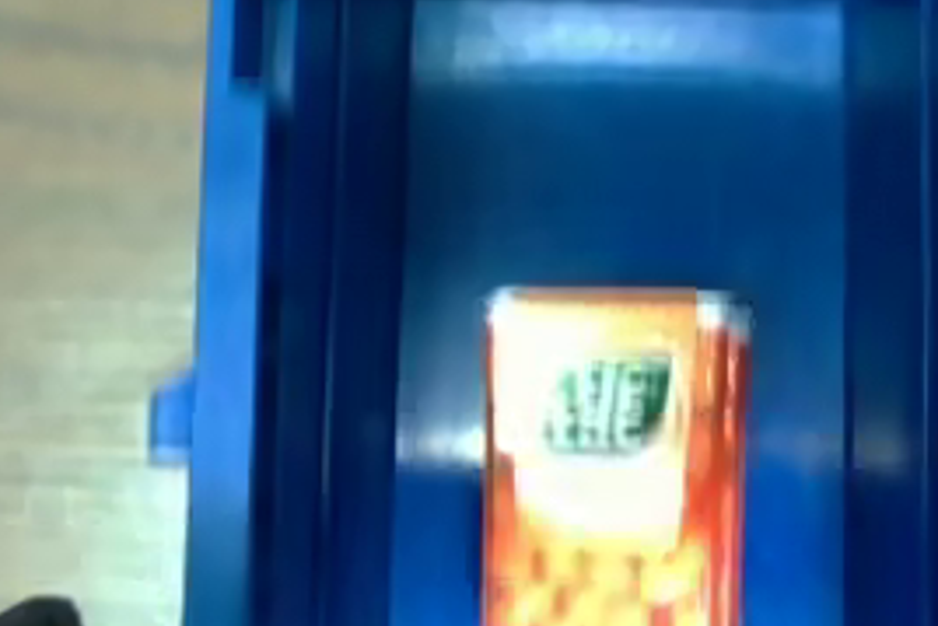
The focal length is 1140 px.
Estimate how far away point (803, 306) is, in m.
0.206
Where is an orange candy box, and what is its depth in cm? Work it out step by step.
Location: (614, 547)
Edges: (485, 501), (741, 505)
Size in pixels = √((741 − 485)² + (505 − 501)²) = 256 px
Real size ≈ 3.6 cm
Distance = focal length × real size / size in pixels = 1140 × 3.6 / 256 = 16.0 cm
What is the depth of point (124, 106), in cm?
21.1
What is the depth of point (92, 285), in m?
0.208
